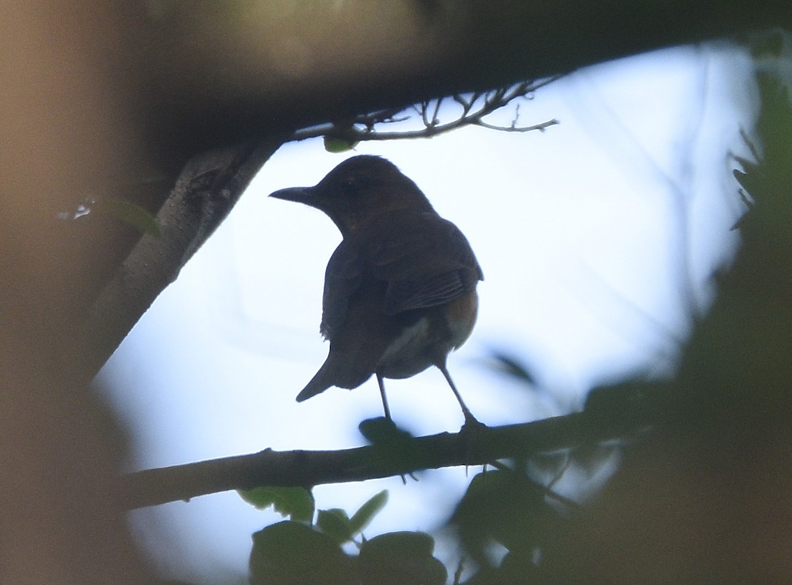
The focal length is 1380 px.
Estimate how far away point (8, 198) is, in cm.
68.5
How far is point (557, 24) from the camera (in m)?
0.74
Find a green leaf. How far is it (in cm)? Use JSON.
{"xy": [282, 501], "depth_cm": 88.8}
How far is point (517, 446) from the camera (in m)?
0.70
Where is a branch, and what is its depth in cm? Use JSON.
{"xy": [380, 459], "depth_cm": 72.3}
